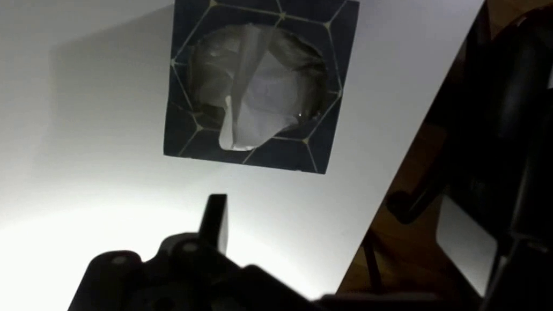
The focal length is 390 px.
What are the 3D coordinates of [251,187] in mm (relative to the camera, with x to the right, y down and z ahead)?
(-26, 34, 404)

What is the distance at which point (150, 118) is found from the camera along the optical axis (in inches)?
14.64

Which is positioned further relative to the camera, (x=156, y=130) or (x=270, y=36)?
(x=156, y=130)

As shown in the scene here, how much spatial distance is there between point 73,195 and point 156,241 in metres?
0.093

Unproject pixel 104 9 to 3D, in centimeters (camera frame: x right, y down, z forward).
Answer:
(-15.2, -12.8, 34.3)

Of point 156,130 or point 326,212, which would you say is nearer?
point 156,130

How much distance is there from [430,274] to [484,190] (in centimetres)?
80.6

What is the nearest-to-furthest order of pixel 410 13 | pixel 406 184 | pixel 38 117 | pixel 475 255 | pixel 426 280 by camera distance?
pixel 475 255, pixel 38 117, pixel 410 13, pixel 406 184, pixel 426 280

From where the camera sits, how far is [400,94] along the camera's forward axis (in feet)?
1.333

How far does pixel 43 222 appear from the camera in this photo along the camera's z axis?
1.245 feet

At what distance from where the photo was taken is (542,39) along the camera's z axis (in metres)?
0.734

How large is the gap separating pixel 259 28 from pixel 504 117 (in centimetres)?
63.0

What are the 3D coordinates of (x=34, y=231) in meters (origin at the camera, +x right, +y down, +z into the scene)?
(-0.242, 0.076, 0.380)

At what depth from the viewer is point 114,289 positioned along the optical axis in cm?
9.3

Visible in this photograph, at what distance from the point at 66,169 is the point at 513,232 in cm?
58.1

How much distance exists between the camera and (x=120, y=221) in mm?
391

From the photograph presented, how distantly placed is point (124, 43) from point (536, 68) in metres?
0.711

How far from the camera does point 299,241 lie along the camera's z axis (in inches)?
16.78

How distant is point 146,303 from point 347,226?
1.129 feet

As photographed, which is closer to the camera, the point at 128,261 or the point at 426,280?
the point at 128,261

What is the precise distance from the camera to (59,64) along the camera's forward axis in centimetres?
34.8

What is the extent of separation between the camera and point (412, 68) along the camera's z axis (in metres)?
0.402

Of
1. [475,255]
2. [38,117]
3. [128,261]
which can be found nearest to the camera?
[128,261]
